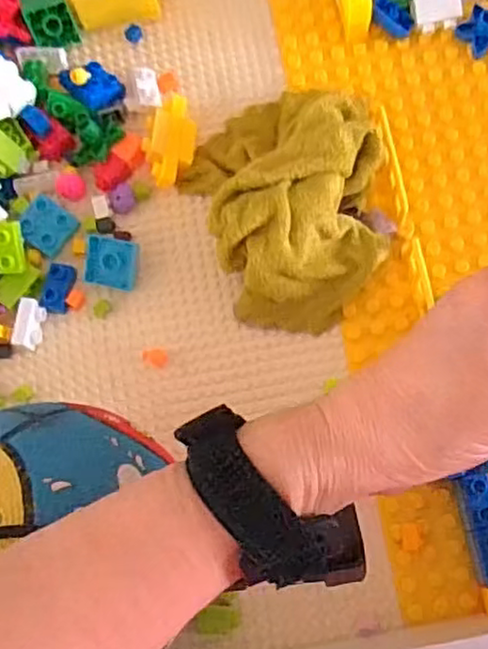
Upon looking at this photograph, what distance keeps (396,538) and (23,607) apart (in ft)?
0.801

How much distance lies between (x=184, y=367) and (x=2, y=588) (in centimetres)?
23.5

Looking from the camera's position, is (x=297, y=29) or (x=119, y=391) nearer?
(x=119, y=391)

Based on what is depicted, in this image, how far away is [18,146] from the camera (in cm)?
48.0

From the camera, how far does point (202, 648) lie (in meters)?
0.369

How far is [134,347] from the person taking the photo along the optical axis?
447 mm

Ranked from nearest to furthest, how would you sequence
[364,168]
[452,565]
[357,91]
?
1. [452,565]
2. [364,168]
3. [357,91]

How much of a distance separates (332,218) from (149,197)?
0.135 meters

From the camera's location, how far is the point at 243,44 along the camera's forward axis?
0.515m

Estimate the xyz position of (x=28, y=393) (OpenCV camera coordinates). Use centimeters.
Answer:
(-13.9, 4.6, 44.3)

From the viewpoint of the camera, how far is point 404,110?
1.577 feet

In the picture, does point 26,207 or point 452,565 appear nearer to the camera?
point 452,565

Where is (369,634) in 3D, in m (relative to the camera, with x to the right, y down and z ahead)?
(0.074, 0.184, 0.374)

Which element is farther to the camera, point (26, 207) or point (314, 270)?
point (26, 207)

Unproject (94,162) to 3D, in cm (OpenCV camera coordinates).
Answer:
(-10.1, -11.0, 47.9)

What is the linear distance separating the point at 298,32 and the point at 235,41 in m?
0.047

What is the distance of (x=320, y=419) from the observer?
21.4cm

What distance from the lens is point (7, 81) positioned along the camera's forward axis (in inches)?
18.47

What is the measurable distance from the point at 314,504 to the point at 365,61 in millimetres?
383

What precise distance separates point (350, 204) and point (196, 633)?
28.3 cm

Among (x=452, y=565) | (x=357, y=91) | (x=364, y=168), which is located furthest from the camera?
(x=357, y=91)

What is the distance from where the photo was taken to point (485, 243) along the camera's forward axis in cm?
44.4

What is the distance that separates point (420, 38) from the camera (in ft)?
1.631
